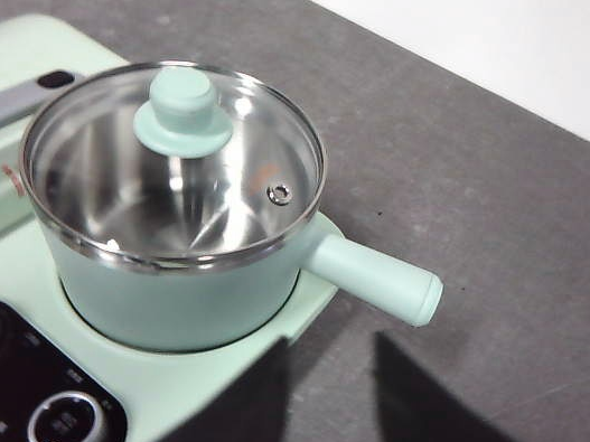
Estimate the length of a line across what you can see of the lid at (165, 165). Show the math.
Actual size ≈ 15.3 cm
Edges: (21, 165), (324, 165)
Size in the image = 324 − 21 = 303 px
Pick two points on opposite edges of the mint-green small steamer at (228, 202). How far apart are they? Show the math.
Actual size ≈ 16.8 cm
Edges: (213, 67), (243, 335)
Size in the image = √((243 − 213)² + (335 − 67)²) = 270 px
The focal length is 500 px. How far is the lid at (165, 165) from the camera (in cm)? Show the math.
Depth = focal length × actual size / size in the image = 500 × 15.3 / 303 = 25.2 cm
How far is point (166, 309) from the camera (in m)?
0.256
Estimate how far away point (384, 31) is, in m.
0.705
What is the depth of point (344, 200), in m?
0.482
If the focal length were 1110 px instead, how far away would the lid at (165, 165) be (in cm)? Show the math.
Depth = focal length × actual size / size in the image = 1110 × 15.3 / 303 = 56.0 cm
